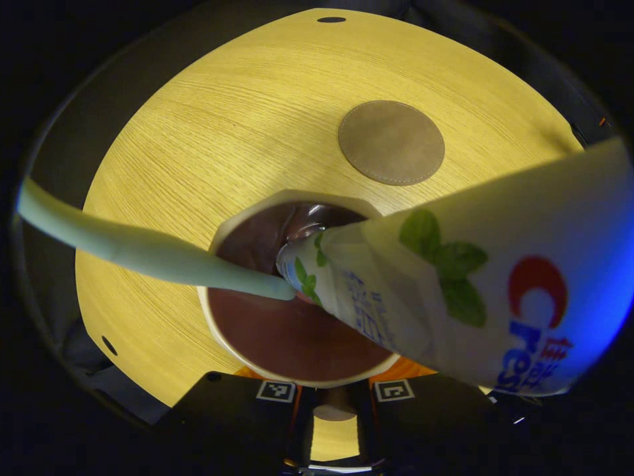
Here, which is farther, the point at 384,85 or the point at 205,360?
the point at 205,360

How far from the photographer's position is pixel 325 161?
22.5cm

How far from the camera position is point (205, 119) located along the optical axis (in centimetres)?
22.7

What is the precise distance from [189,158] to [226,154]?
0.058 m

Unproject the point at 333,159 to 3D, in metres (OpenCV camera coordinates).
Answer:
(0.017, -0.101, 0.224)

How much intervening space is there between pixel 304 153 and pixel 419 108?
0.169 metres

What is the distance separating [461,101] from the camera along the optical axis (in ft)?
0.636

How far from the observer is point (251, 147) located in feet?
0.742

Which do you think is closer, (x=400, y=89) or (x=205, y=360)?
(x=400, y=89)

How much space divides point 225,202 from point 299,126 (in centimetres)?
13.5

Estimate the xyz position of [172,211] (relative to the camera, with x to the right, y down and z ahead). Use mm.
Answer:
(-200, -42, 238)

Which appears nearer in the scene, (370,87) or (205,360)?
(370,87)

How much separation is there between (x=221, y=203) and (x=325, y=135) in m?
0.152

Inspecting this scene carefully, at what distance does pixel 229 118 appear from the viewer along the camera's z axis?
0.225m

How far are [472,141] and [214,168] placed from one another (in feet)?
1.126

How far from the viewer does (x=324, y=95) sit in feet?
0.710

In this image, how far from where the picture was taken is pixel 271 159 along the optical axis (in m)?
0.227

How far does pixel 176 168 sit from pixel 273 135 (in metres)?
0.141

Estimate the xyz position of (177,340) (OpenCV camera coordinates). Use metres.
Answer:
(-0.267, 0.211, 0.286)

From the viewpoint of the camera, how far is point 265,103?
0.222 meters

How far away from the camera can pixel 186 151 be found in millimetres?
227
